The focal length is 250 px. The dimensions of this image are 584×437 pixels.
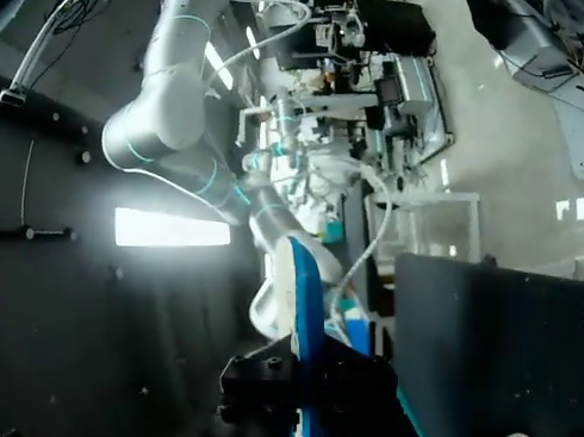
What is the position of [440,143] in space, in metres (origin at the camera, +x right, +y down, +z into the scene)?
(0.982, -0.534, 1.438)

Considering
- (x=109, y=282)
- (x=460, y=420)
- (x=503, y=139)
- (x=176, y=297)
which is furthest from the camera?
(x=176, y=297)

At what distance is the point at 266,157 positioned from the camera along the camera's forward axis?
139.1 cm

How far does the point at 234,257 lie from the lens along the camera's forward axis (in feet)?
17.167

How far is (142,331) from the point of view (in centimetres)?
251.8

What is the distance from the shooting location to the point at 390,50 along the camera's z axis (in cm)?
147.1

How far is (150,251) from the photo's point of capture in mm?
2906

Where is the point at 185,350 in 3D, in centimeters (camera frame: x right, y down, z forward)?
(-169.1, 198.4, 325.8)

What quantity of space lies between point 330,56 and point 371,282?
5.650 feet

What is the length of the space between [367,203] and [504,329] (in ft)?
3.490

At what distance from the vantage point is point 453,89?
1.235 m

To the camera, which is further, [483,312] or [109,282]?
[109,282]

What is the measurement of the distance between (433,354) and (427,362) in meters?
0.038

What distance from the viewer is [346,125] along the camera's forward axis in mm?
3687

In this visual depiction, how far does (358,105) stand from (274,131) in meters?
0.710

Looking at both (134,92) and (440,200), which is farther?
(134,92)

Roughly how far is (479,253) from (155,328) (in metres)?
3.557

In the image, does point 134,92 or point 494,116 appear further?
point 134,92

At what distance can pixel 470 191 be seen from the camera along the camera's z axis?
123.3cm

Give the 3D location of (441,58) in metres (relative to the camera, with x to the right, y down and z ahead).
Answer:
(0.999, -1.157, 1.266)

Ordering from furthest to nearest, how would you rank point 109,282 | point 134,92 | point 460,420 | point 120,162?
1. point 134,92
2. point 109,282
3. point 120,162
4. point 460,420

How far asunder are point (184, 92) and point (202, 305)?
13.688ft

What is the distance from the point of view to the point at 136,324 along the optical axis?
245.1 cm
